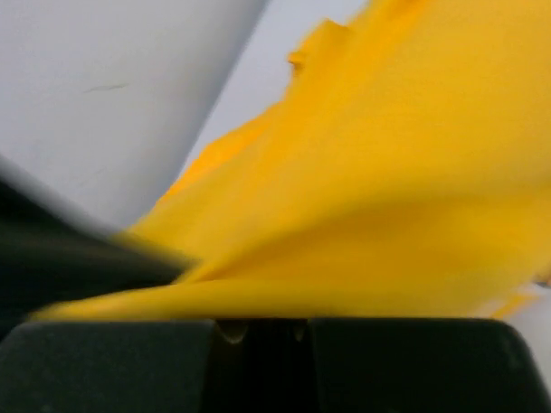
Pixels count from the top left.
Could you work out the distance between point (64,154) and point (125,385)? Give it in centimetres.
A string stretched from point (64,154) to point (125,385) would measure 69.0 centimetres.
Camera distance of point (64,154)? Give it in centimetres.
The distance between the lens and point (64,154) is 61.3 centimetres.
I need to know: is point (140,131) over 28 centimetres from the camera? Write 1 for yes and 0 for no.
1
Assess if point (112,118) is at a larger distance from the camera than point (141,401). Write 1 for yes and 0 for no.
1
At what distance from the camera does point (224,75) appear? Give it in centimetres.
The z-distance from the camera to point (224,75) is 70.9 centimetres.
